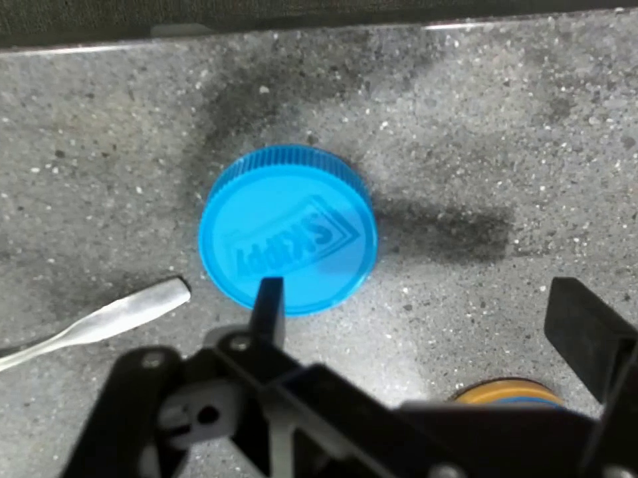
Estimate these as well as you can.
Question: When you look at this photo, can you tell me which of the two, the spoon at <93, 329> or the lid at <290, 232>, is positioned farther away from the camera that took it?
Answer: The spoon

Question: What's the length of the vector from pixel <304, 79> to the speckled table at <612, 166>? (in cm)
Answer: About 13.3 cm

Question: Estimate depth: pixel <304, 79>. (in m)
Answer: About 0.182 m

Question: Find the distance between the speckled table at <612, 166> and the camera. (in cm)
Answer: About 20.3 cm

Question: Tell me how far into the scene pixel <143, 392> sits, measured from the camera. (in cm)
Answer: About 9.7 cm

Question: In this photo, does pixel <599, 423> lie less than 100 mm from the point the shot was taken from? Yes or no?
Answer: Yes

